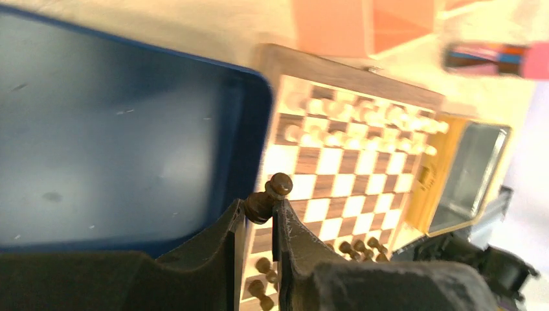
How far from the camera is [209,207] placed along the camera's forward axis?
10.54 inches

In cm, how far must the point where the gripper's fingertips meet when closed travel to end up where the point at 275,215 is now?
3.0

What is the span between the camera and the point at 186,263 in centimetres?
6.7

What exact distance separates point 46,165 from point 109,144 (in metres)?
0.040

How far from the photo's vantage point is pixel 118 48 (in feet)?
0.627

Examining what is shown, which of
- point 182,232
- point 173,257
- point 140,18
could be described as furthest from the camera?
point 182,232

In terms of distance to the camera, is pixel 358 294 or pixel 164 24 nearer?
pixel 358 294

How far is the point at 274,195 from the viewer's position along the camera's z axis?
0.428ft

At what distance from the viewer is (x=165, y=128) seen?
0.224 meters

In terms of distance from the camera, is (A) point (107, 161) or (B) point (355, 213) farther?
(B) point (355, 213)

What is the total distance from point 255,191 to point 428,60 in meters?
0.315

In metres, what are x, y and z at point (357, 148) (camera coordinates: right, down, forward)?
(0.091, -0.011, 0.320)

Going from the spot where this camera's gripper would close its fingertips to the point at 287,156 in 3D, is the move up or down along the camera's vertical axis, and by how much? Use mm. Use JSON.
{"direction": "up", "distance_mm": 27}

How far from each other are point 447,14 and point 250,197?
1.040 ft

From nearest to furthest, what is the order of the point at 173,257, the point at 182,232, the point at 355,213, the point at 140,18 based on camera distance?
1. the point at 173,257
2. the point at 140,18
3. the point at 182,232
4. the point at 355,213

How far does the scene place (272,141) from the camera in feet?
0.838

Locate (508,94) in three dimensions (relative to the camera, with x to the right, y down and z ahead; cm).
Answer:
(45.4, -12.5, 54.4)

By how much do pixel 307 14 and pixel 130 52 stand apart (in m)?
0.145

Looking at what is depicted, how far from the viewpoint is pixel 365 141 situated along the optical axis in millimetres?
323

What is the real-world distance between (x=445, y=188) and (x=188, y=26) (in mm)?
532

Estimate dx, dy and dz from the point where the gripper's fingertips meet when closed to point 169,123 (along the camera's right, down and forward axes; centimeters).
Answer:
(-8.0, -5.3, 7.7)

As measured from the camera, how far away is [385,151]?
0.349 m

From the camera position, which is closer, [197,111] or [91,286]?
[91,286]

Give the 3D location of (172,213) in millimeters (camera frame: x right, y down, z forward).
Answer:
(-96, 50, 250)

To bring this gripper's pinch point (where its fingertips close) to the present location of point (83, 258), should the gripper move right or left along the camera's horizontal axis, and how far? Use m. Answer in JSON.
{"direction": "left", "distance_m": 0.016}

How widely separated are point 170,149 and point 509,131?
21.13 inches

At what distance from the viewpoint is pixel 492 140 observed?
48.9cm
